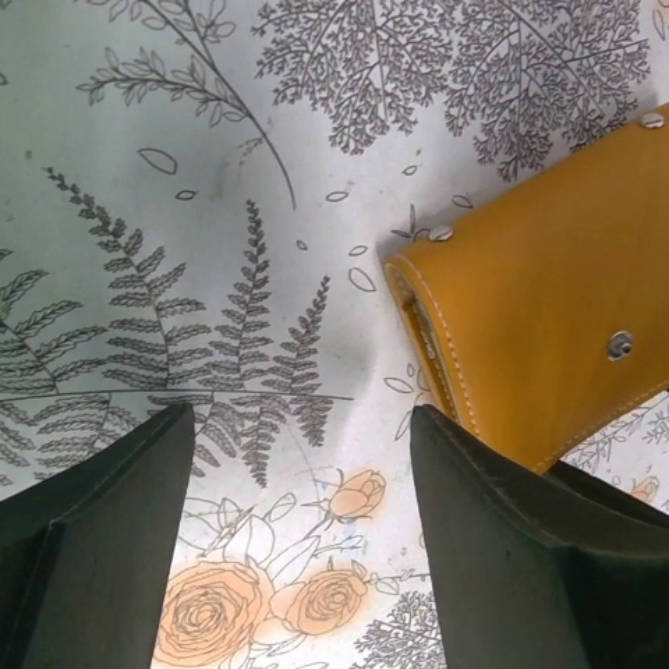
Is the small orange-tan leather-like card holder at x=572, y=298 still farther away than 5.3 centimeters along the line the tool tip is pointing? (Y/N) N
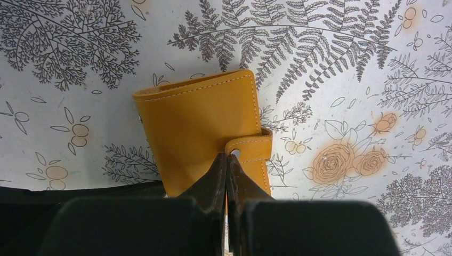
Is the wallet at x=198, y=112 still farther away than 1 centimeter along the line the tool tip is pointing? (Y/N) Y
